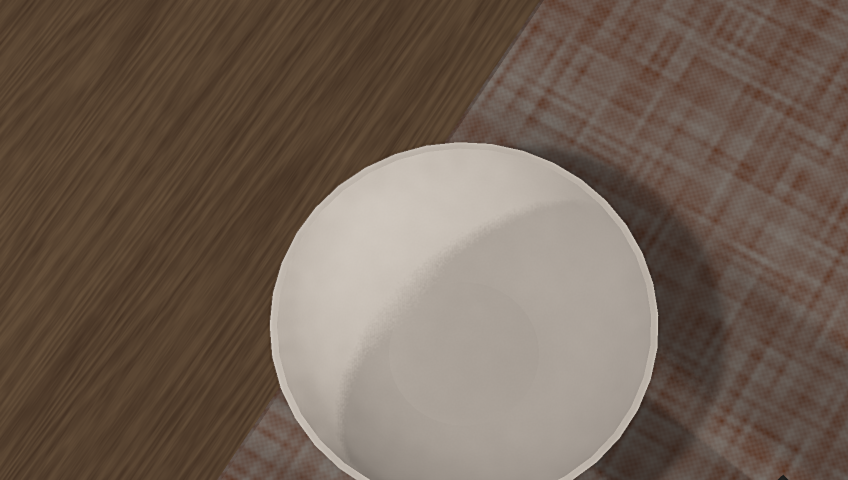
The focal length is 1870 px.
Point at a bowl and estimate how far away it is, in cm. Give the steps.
Pixel: (464, 319)
Edge pixels: (271, 311), (657, 311)
Size in pixels = 657 - 271 = 386 px
Actual size ≈ 16.1 cm
Distance from the camera = focal length × actual size / size in pixels = 1870 × 16.1 / 386 = 78.0 cm
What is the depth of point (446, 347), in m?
0.823
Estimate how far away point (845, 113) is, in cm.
86.3
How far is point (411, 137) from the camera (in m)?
1.631
